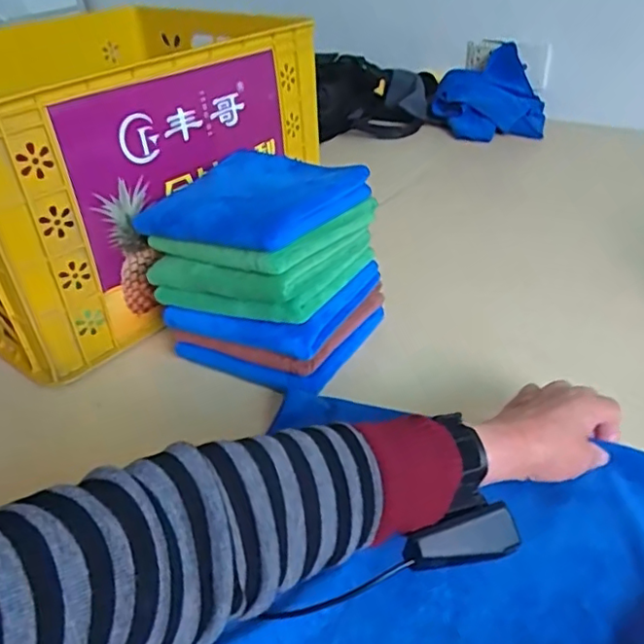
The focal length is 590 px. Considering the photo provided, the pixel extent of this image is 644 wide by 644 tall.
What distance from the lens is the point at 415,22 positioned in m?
1.47

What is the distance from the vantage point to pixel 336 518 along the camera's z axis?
32.1 cm

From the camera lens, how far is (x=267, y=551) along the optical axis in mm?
297

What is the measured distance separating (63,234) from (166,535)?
396 millimetres

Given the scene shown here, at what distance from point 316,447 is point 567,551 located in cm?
22.2

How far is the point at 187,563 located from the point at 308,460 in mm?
80

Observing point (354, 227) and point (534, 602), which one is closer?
point (534, 602)

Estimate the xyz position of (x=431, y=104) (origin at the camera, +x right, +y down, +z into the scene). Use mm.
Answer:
(246, -490, 1309)

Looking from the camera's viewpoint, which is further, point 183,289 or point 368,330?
point 368,330

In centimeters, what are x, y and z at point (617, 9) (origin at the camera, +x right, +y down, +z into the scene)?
(63.5, -67.3, 123.3)

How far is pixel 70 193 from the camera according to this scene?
562mm

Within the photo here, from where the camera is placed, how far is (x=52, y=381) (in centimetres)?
63.9

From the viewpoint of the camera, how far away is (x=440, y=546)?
14.39 inches

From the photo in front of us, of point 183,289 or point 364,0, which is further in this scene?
point 364,0

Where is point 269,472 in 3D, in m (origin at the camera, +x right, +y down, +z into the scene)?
(-0.027, 0.077, 0.307)

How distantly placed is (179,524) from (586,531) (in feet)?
1.01

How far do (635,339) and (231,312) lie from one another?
1.436ft

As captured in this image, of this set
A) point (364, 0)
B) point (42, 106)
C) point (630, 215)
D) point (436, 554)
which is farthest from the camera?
point (364, 0)

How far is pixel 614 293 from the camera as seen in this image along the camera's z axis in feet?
2.24

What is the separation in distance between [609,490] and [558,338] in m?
0.23

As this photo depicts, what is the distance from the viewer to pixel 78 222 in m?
0.58

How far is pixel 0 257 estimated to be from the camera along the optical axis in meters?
0.54

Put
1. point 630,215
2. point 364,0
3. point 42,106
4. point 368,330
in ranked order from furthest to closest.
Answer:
point 364,0 > point 630,215 > point 368,330 > point 42,106
